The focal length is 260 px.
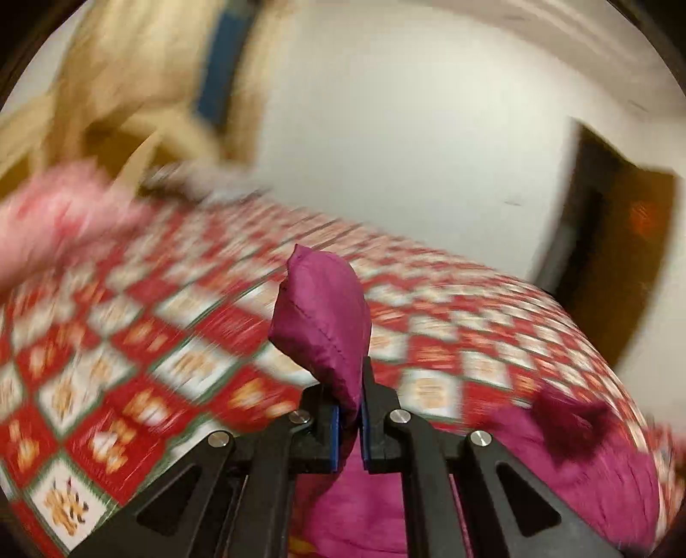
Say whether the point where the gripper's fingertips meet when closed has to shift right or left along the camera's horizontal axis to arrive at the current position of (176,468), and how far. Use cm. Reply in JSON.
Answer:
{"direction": "left", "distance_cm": 4.7}

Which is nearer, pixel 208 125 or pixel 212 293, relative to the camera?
pixel 212 293

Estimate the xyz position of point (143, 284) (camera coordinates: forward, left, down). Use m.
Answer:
(0.396, 0.386, -0.018)

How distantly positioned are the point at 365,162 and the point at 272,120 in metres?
0.75

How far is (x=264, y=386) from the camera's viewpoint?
0.29m

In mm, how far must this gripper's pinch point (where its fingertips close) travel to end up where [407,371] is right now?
280

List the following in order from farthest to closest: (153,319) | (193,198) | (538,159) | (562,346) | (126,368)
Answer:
1. (538,159)
2. (193,198)
3. (562,346)
4. (153,319)
5. (126,368)

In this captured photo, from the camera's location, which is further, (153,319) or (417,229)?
(417,229)

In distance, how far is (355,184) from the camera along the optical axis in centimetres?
170.9

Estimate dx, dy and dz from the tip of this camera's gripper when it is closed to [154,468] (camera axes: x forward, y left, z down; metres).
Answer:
(0.020, 0.172, 0.122)

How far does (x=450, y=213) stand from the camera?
5.535ft

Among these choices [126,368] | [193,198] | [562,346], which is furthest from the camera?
[193,198]

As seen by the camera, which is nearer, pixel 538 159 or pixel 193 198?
pixel 193 198

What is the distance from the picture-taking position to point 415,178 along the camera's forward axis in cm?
164.0

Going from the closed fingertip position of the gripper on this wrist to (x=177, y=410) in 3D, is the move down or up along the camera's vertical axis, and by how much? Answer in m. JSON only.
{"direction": "down", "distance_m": 0.088}

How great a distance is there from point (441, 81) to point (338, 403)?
6.826 feet

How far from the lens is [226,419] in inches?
9.18

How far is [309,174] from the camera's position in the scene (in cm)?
171.1

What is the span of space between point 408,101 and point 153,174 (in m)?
1.64

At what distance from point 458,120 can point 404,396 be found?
1.86 m

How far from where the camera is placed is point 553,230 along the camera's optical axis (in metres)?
1.55

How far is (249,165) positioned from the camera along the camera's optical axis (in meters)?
1.57

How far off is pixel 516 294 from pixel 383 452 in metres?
1.07

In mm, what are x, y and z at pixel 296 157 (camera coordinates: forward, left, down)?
(1670, 344, -967)

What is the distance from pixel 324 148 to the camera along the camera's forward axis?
5.343 feet

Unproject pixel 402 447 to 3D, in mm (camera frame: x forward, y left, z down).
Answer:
(69, -17, 46)

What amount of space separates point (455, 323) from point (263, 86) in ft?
5.96
